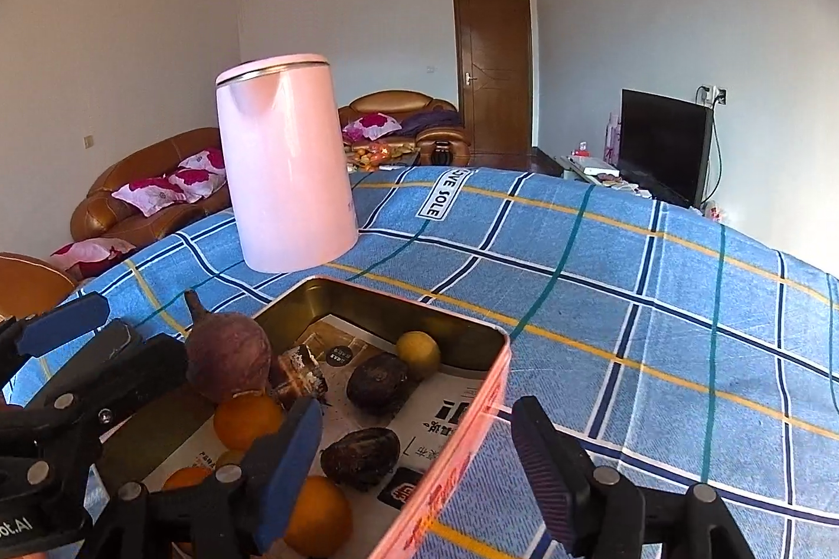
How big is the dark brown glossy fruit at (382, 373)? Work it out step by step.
Physical span ≈ 3.5 cm
Edges: (363, 409), (393, 354)
Span in the image = √((393 - 363)² + (409 - 354)²) = 63 px
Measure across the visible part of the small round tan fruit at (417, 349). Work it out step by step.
Physical span ≈ 3.0 cm
Edges: (405, 333), (434, 372)
Span in the image = √((434 - 405)² + (372 - 333)²) = 49 px
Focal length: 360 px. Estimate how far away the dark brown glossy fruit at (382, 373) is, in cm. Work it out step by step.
Distance = focal length · physical span / span in the image = 360 · 3.5 / 63 = 20.0 cm
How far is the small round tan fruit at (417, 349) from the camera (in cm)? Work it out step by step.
Distance = focal length · physical span / span in the image = 360 · 3.0 / 49 = 22.0 cm
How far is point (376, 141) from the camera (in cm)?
298.1
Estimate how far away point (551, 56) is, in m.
2.917
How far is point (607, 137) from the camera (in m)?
1.919
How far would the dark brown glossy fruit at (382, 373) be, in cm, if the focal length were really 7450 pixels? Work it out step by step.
Distance = focal length · physical span / span in the image = 7450 · 3.5 / 63 = 413.9 cm
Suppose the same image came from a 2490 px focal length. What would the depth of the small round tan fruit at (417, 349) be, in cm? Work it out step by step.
Distance = focal length · physical span / span in the image = 2490 · 3.0 / 49 = 152.4 cm
